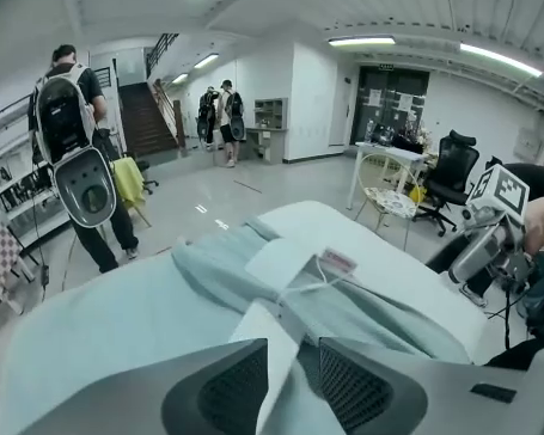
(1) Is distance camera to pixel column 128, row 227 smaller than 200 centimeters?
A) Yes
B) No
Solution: A
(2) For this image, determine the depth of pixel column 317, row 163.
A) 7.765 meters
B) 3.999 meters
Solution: B
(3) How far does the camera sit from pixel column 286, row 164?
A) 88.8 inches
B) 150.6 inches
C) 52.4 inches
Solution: B
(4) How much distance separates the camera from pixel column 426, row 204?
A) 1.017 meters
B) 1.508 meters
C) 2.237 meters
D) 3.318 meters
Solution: C
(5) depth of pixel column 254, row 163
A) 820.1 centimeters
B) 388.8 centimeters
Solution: B
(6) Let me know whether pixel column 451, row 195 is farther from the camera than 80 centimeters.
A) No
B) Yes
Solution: B
